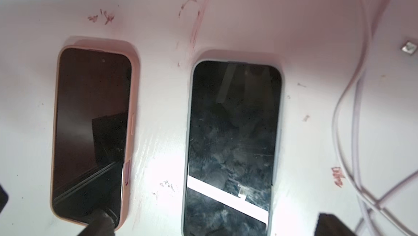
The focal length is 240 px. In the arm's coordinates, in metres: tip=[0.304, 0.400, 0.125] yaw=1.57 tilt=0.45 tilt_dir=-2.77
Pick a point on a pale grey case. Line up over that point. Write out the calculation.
Pale grey case: at (232, 156)
Spot straight below the gripper: (235, 151)
Error right in the image ~ -0.002 m
Error up in the image ~ -0.004 m
Image right, in the arm's axes = (cos(yaw), sin(yaw)) = (cos(1.57), sin(1.57)) = (0.001, 1.000)
Image up, in the arm's axes = (-sin(yaw), cos(yaw)) = (-1.000, 0.001)
Move = error right * image right + error up * image up = -0.002 * (0.001, 1.000) + (-0.004) * (-1.000, 0.001) = (0.004, -0.002) m
New position = tip + move = (0.304, 0.400) + (0.004, -0.002) = (0.308, 0.398) m
Distance to move = sqrt(0.004**2 + (-0.002)**2) = 0.004 m
Lined up already (within 0.02 m)? 0.004 < 0.02, so yes
